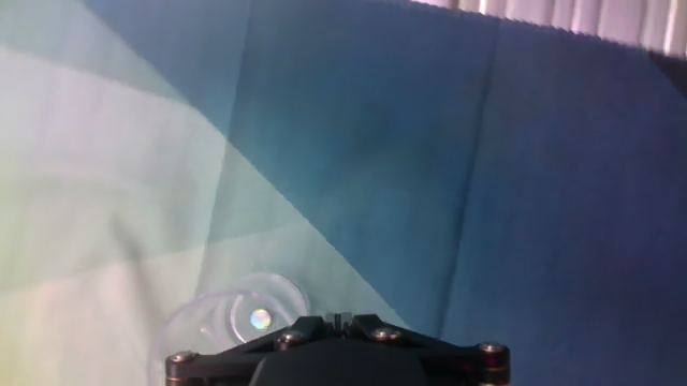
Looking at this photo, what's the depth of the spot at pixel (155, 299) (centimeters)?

39.7

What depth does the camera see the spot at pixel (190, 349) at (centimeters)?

39.6

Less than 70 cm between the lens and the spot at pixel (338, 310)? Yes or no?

Yes.

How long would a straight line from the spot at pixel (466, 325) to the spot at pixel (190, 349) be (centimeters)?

22.6

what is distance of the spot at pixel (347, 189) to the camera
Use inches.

15.9

